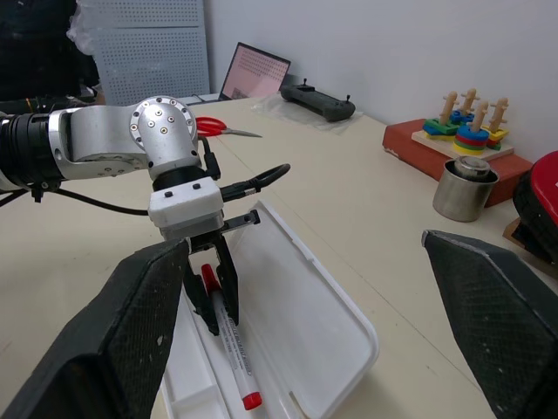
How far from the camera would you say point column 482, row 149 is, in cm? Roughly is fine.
Roughly 56 cm.
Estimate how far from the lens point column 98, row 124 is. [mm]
The depth is 282 mm.
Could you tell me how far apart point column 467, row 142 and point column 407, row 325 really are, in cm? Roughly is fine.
Roughly 35 cm in a straight line.
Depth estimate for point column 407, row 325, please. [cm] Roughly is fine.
Point column 407, row 325 sits about 35 cm away.
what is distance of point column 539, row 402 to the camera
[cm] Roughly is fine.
6 cm or so.
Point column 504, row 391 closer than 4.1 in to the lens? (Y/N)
Y
